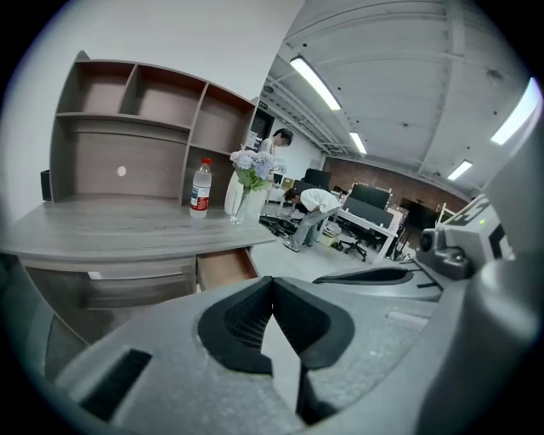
Is the point at (291, 232) at less than 6 m from the camera?
=> yes
Which one's further back, the point at (309, 166) or the point at (203, 220)?
=> the point at (309, 166)
From the viewpoint of this shot, is the point at (325, 150) under 12 m away?
=> yes
I need to know which is nearer the camera, the point at (369, 138) or the point at (164, 287).
=> the point at (164, 287)
